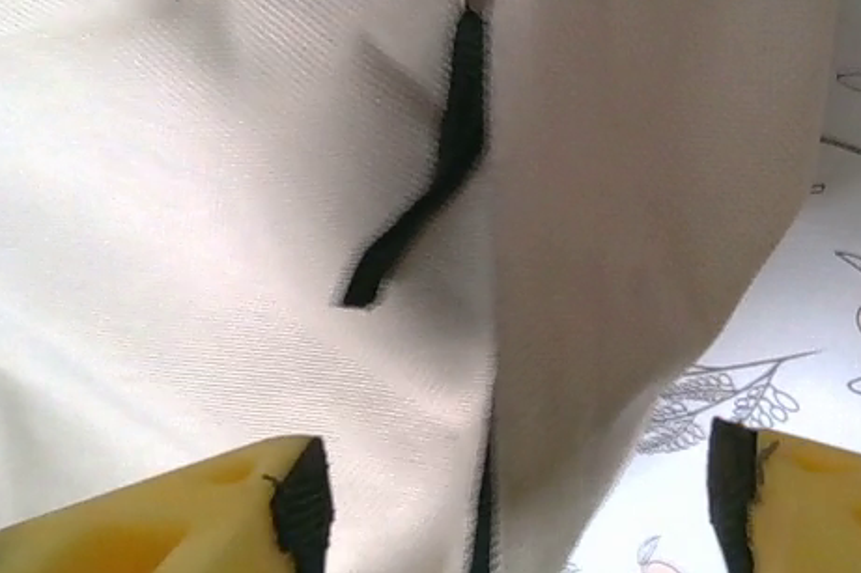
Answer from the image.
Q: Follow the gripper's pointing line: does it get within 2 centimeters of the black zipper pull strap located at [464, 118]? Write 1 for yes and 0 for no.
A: 0
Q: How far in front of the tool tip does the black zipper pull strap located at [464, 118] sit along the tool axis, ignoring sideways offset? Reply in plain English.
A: Along where the gripper points, the separation between its tips and the black zipper pull strap located at [464, 118] is 0.030 meters.
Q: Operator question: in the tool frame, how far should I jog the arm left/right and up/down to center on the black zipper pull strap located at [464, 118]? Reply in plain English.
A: To center the black zipper pull strap located at [464, 118] on the tool axis, the gripper moves 0.008 meters left and 0.036 meters up.
